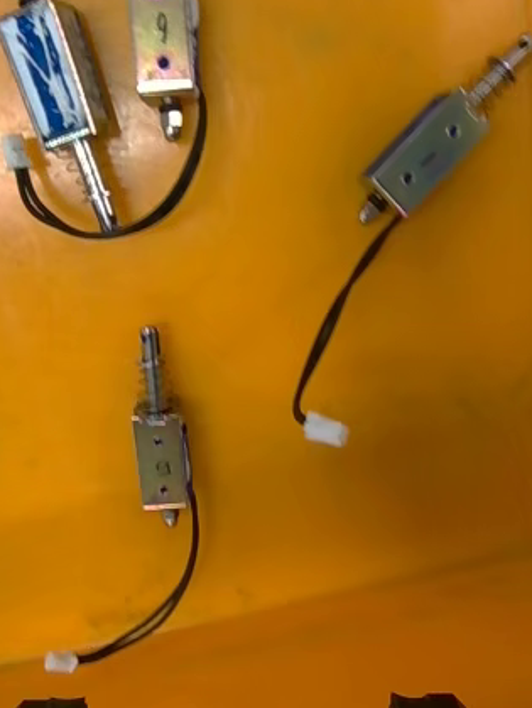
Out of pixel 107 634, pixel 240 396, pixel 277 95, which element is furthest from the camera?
pixel 107 634

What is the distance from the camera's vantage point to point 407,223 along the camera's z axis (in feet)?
0.61

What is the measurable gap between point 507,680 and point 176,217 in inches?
6.18

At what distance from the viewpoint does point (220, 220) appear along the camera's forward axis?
0.18 metres

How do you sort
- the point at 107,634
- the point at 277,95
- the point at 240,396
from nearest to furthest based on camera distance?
the point at 277,95 < the point at 240,396 < the point at 107,634

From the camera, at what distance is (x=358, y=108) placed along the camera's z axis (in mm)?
178

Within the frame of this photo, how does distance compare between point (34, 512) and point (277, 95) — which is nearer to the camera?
point (277, 95)

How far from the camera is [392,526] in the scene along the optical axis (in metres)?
0.22

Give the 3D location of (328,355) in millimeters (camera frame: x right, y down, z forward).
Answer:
(18, 1, 197)

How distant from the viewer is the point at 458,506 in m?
0.21

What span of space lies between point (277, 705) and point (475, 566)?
82mm

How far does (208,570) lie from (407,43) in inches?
6.51

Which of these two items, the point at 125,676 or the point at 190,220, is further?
the point at 125,676

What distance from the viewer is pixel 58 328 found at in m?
0.19

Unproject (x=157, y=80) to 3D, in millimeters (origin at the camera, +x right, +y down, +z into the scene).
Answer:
(-25, -63, 157)

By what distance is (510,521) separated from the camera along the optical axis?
21.9 cm

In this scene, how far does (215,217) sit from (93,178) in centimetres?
3.4

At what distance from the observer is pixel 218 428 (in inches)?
7.94

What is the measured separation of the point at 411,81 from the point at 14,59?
0.10 metres

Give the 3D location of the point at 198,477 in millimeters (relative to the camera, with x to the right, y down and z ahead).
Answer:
(-21, 39, 206)

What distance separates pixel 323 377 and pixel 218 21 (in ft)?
0.32

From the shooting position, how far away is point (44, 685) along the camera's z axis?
21.4 centimetres

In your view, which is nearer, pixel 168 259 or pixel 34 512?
pixel 168 259
